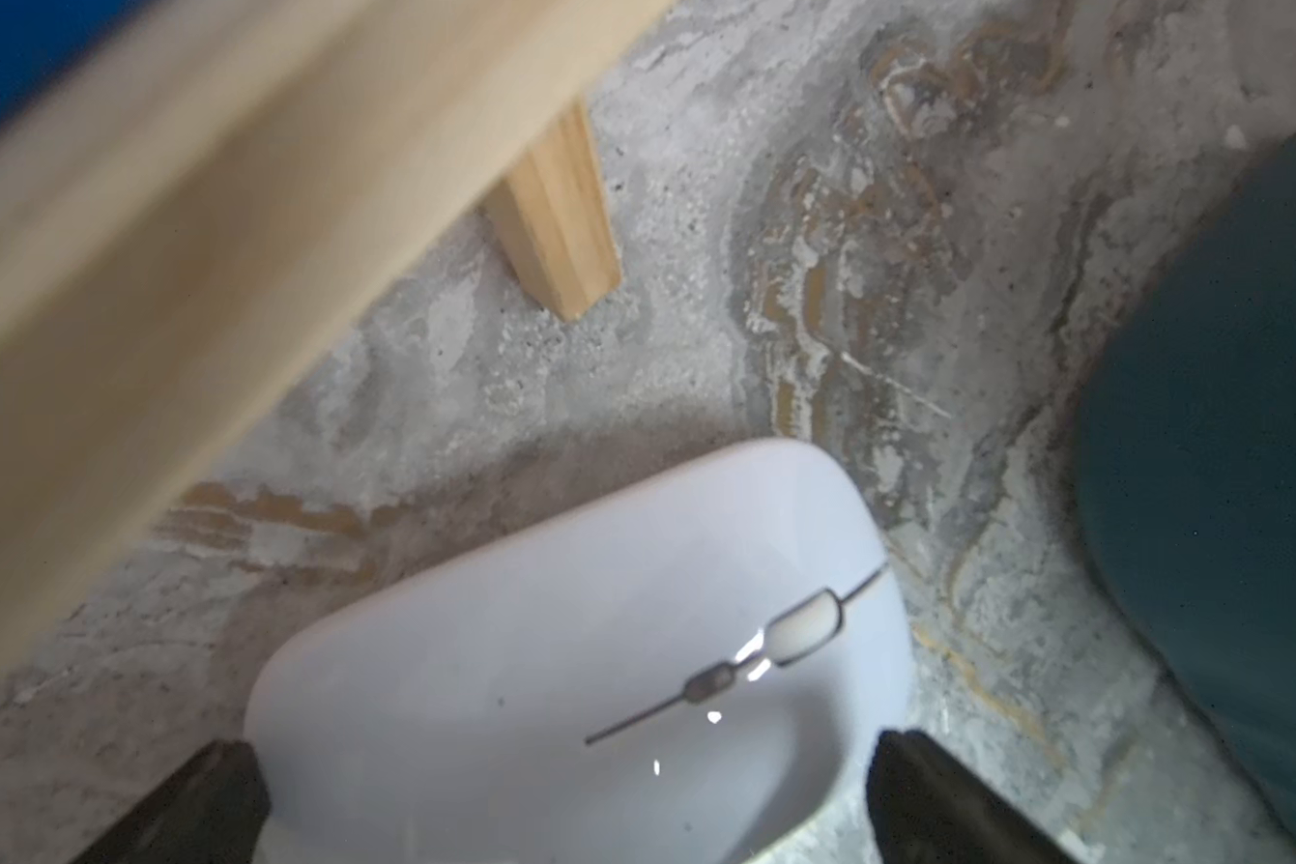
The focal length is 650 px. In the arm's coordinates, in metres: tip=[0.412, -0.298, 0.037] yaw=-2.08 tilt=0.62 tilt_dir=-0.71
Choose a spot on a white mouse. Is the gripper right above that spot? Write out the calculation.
White mouse: at (577, 678)
Where the gripper would land: (566, 754)
Gap right in the picture ≈ 0.000 m
Gap up in the picture ≈ 0.012 m
Picture right, in the arm's axes = (cos(yaw), sin(yaw)) = (cos(-2.08), sin(-2.08)) = (-0.487, -0.873)
Picture up, in the arm's axes = (-sin(yaw), cos(yaw)) = (0.873, -0.487)
Move = gap right · picture right + gap up · picture up = 0.000 · (-0.487, -0.873) + 0.012 · (0.873, -0.487) = (0.010, -0.006) m
Goal = tip + move = (0.412, -0.298) + (0.010, -0.006) = (0.422, -0.304) m
Length of the move = √(0.010² + (-0.006)²) = 0.012 m
Lined up (within 0.02 m)? 0.012 < 0.02, so yes
